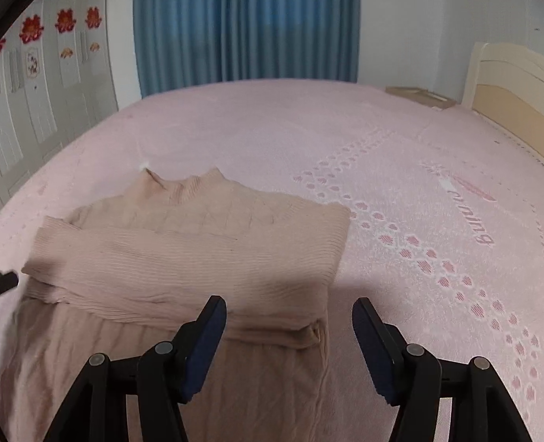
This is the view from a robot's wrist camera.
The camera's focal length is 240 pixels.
Q1. Which object has the greater depth, the point at (153, 158) or the point at (444, 345)?
A1. The point at (153, 158).

Q2. How far is the point at (230, 140) from me, looking through this camera (inches)?
A2. 18 in.

Q3. I'd like the distance from the camera to the point at (187, 75). (in inches)
A3. 68 in.

Q4. Check the photo: how much farther is the point at (334, 58) than the point at (172, 278) (inches)?
A4. 54 in.

